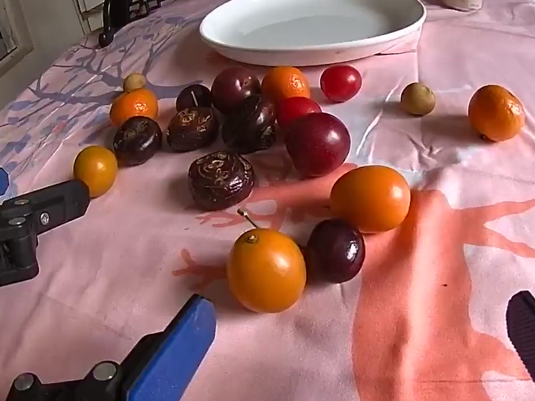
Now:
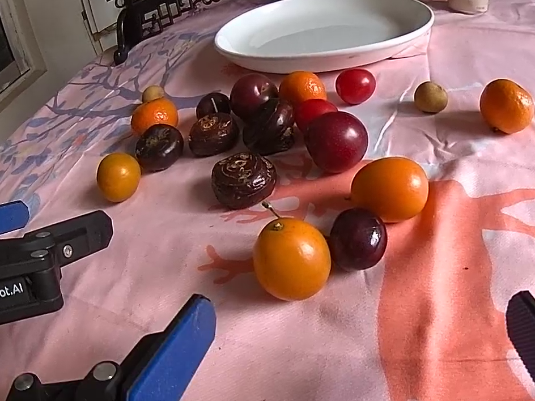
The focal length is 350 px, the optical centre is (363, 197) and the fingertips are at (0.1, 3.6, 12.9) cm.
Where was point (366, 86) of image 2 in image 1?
[352, 84]
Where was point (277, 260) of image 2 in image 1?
[251, 272]
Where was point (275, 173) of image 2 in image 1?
[253, 174]
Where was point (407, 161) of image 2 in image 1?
[389, 171]
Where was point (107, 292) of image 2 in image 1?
[82, 293]
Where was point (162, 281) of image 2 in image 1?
[137, 284]
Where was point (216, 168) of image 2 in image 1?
[193, 167]
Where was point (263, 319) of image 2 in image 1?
[238, 329]
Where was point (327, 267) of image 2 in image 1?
[302, 280]
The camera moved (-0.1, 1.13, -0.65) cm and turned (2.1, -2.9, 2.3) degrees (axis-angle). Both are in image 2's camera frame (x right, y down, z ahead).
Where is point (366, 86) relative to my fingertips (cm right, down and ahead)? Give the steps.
Match in image 1: (352, 84)
Lens distortion: small
With the camera's turn undone = (352, 84) rotated by (-2.1, 2.9, -2.3) degrees = (366, 98)
Disparity in y = 98 - 86 = 12 px
Pixels from centre = 98 - 197 = -99 px
Depth = (focal length * move down - pixels from centre * move ahead) / disparity = (350 * 1.13 - (-99) * (-0.65)) / 12 = (395.5 - 64.35) / 12 = 331.15 / 12 = 27.6 cm
Right of the camera ~ 0.3 cm
Down from the camera ~ -9.1 cm
From the fingertips = (right, down, depth) - fingertips = (0.3, -9.1, 27.6) - (0.1, 3.6, 12.9) = (0.2, -12.7, 14.7) cm
Would closing now pinch that exact spot? no
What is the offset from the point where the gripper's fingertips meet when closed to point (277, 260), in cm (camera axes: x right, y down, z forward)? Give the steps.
Match in image 1: (251, 272)
Lens distortion: too large to triangulate
Depth ~ 14.0 cm
Right of the camera = (x - centre x) * depth / focal length = (277 - 363) * 14.0 / 350 = -3.4 cm
Down from the camera = (y - centre y) * depth / focal length = (260 - 197) * 14.0 / 350 = 2.5 cm
From the fingertips = (right, down, depth) - fingertips = (-3.4, 2.5, 14.0) - (0.1, 3.6, 12.9) = (-3.5, -1.1, 1.1) cm
Would closing now pinch that exact spot? maybe
